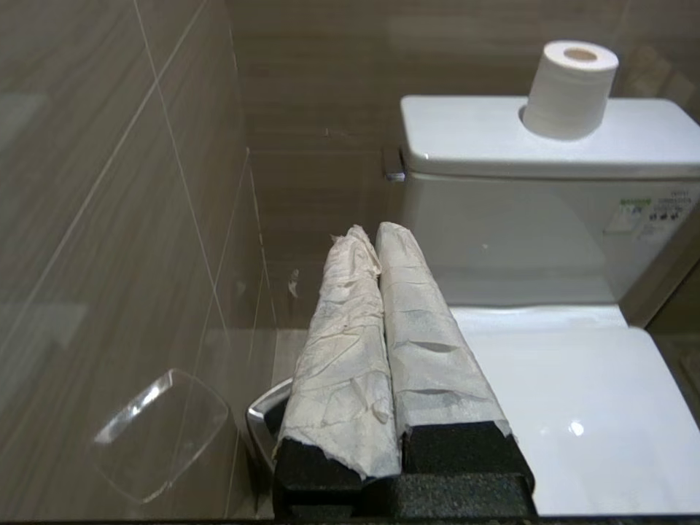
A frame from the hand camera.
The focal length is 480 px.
| point-to-point distance the tank @ (539, 212)–the toilet paper roll @ (571, 87) (centimeters) | 16.7 |
| depth reading for the tank @ (539, 212) (centimeters) | 68.0 |
| larger camera distance the toilet paper roll @ (571, 87) or pixel (499, 63) | pixel (499, 63) |
| less depth (pixel (72, 314) vs pixel (124, 208)) | pixel (72, 314) |
| distance from camera to pixel (545, 269) (centimeters) | 77.6 |
